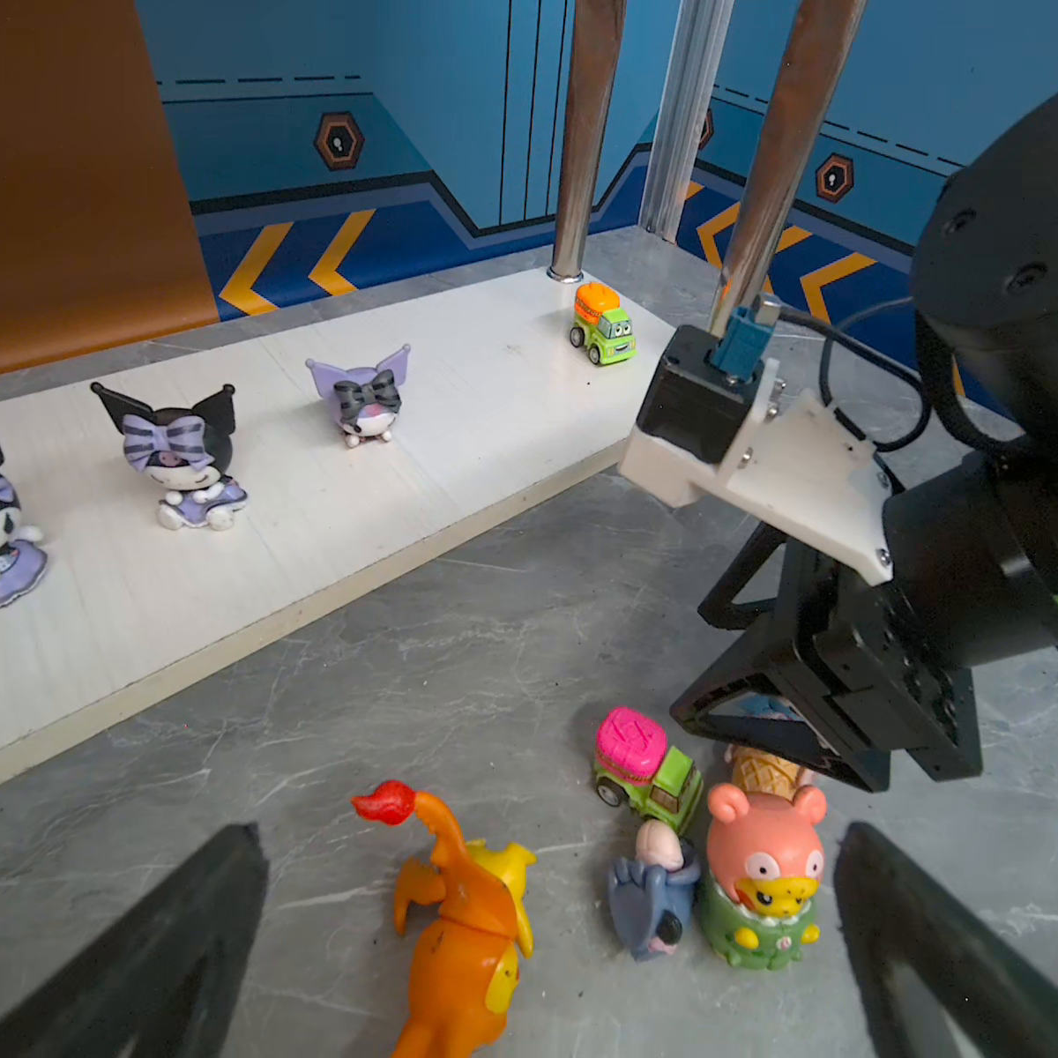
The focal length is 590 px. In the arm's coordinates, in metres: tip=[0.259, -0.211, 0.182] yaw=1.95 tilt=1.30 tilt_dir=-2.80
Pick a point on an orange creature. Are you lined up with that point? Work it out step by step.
Orange creature: at (461, 917)
Going straight down, the gripper lands at: (490, 1037)
Error right in the image ~ -0.012 m
Error up in the image ~ 0.030 m
Image right, in the arm's axes = (cos(yaw), sin(yaw)) = (cos(1.95), sin(1.95)) = (-0.370, 0.929)
Image up, in the arm's axes = (-sin(yaw), cos(yaw)) = (-0.929, -0.370)
Move = error right * image right + error up * image up = -0.012 * (-0.370, 0.929) + 0.030 * (-0.929, -0.370) = (-0.023, -0.022) m
New position = tip + move = (0.259, -0.211) + (-0.023, -0.022) = (0.236, -0.233) m
Length of the move = sqrt((-0.023)**2 + (-0.022)**2) = 0.032 m
Lined up (within 0.02 m)? 0.032 >= 0.02, so no
